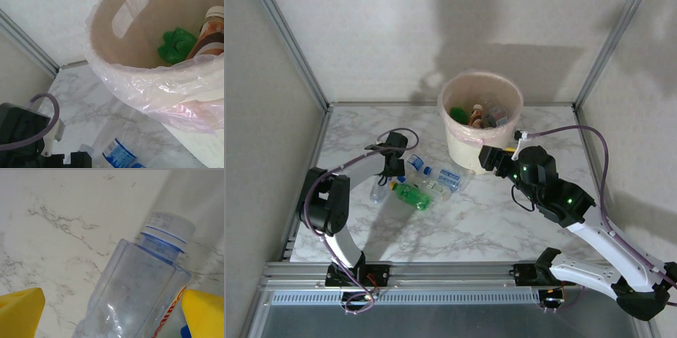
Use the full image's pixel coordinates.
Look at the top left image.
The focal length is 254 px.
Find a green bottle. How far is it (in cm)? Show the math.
Location: (175, 44)
Edges: (165, 62), (184, 29)
Span in the image = √((184 − 165)² + (62 − 29)²) = 38 px
Real span ≈ 5.8 cm
Depth = focal length × real span / span in the image = 254 × 5.8 / 38 = 38.8 cm
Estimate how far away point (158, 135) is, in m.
0.530
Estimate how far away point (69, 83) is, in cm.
82.4
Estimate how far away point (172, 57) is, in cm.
37.9
